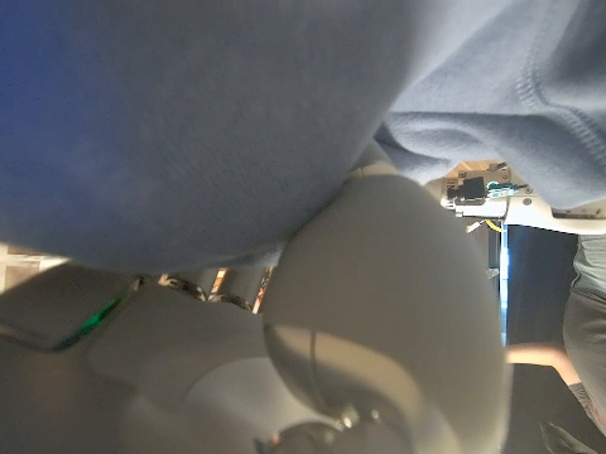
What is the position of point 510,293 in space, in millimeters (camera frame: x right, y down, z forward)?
(1272, 384, 1892)

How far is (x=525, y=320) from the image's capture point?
1.83 m

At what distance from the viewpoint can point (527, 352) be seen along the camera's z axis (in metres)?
1.63

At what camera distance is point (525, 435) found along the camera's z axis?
1.83 m

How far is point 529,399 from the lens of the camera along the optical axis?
1834 mm

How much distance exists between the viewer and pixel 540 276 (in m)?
1.80

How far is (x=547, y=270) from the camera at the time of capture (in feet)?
5.85

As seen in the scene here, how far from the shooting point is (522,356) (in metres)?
1.66

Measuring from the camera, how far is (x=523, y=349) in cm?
166.8

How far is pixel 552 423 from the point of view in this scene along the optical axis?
5.750ft
